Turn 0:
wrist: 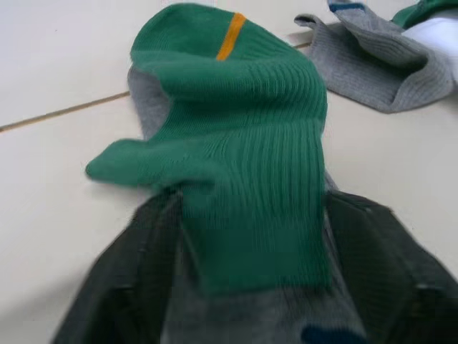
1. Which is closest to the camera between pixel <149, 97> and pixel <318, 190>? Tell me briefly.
Pixel <318, 190>, by the look of it.
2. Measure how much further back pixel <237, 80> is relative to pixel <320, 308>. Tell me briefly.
It's 2.3 centimeters farther away.
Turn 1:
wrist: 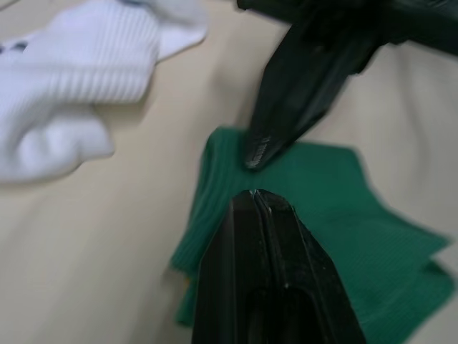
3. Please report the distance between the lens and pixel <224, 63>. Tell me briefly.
That's 21.4 centimeters.
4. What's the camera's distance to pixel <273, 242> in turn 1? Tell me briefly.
Estimated at 6.4 centimeters.
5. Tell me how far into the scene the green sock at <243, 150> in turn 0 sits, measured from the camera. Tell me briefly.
I'd estimate 9.9 centimeters.
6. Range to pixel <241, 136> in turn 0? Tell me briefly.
Looks like 10.4 centimeters.
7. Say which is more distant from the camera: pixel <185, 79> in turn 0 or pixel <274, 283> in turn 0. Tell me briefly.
Probably pixel <185, 79> in turn 0.
